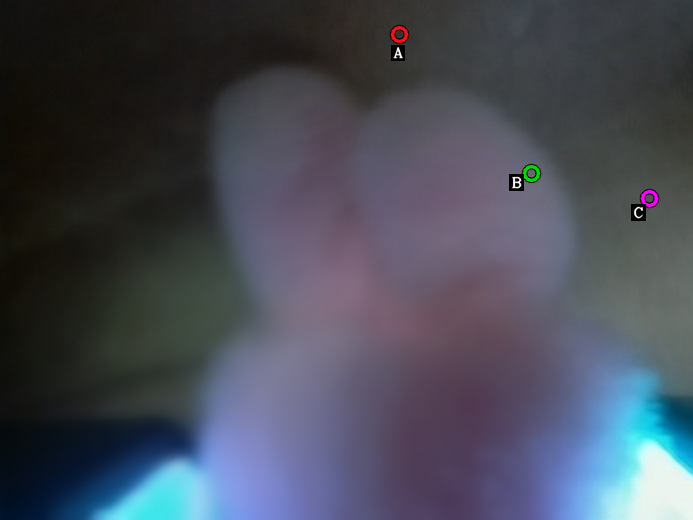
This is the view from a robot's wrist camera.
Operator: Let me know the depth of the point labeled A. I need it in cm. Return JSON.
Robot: {"result_cm": 6.5}
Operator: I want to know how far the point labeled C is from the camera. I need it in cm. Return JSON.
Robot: {"result_cm": 7.5}
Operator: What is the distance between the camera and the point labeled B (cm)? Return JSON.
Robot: {"result_cm": 7.2}
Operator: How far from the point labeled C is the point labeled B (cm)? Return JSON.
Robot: {"result_cm": 1.7}
